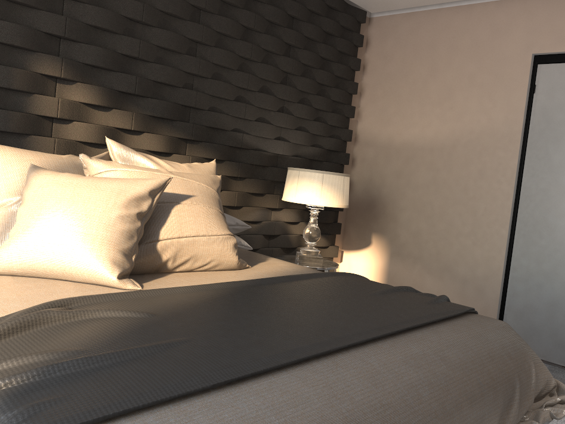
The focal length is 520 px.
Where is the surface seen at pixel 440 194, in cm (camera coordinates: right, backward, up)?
(123, -398, 14)

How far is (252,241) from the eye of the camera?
3758 millimetres

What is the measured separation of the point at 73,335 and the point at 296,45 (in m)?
3.02

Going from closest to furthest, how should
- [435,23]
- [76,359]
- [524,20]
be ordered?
[76,359] → [524,20] → [435,23]

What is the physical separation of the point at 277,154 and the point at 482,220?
5.19 feet

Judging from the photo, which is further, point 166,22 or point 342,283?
point 166,22

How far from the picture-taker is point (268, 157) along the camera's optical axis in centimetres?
377

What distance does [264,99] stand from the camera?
3.67 metres

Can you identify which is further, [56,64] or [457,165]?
[457,165]

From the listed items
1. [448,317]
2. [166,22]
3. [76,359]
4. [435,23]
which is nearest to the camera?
[76,359]

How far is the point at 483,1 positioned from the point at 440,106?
2.69 feet

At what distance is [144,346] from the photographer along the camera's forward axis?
1.22 metres

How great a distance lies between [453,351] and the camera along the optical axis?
1.61 meters

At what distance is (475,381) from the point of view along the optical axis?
1547 mm

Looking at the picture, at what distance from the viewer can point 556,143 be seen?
3423 mm

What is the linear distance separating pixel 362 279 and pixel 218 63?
5.87 ft

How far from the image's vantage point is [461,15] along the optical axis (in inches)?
153

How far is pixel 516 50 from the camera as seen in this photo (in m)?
3.58

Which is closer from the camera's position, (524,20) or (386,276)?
(524,20)

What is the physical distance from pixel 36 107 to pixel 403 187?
106 inches

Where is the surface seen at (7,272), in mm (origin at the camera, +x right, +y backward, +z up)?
(-882, -1789, -193)

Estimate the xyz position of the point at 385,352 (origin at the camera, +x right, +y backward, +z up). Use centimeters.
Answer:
(29, -147, -40)

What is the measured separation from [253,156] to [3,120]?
61.4 inches
